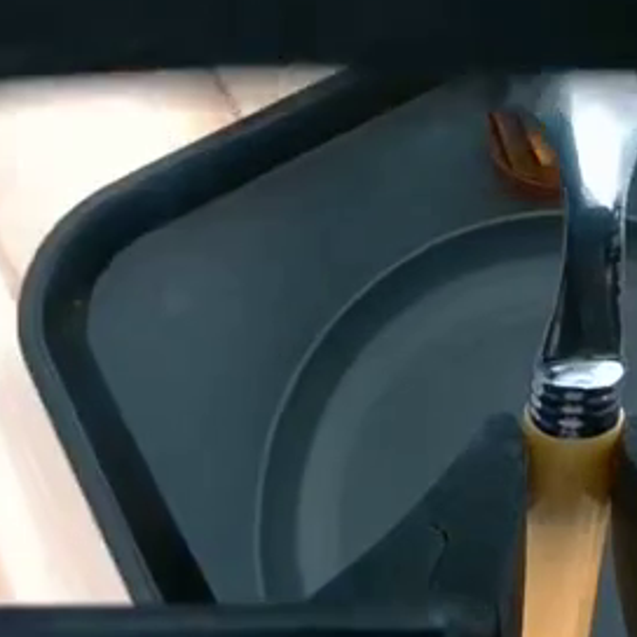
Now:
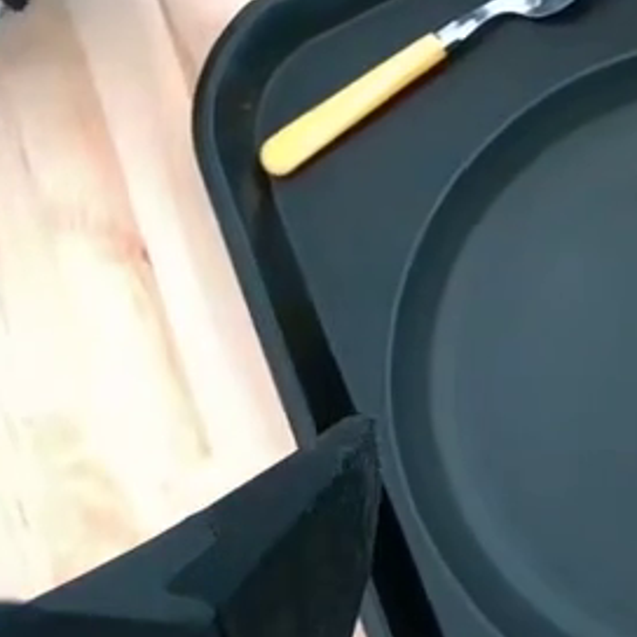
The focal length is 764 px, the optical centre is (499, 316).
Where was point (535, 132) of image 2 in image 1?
[379, 306]
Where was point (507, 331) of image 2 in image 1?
[372, 498]
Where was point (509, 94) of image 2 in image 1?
[347, 275]
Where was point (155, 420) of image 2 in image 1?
out of view
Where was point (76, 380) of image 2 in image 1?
out of view
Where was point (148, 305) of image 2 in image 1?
out of view
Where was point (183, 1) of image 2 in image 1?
out of view
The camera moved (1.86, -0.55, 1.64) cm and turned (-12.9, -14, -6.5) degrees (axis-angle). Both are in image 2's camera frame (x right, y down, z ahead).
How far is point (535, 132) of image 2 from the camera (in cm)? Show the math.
Same point in image 1: (379, 306)
Lens distortion: small
With the camera's turn undone = (379, 306) rotated by (12.9, 14, 6.5) degrees = (578, 128)
Shift in x = 578 − 535 = 43 px
Pixels from centre = 578 − 499 = 79 px
Depth = (focal length × move right − pixels from centre × move ahead) / shift = (764 × 1.86 − 79 × 1.64) / 43 = (1421.04 − 129.56) / 43 = 1291.48 / 43 = 30.0 cm
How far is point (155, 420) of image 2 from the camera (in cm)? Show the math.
Same point in image 1: out of view, so can't triangulate
Depth ≈ 34.3 cm
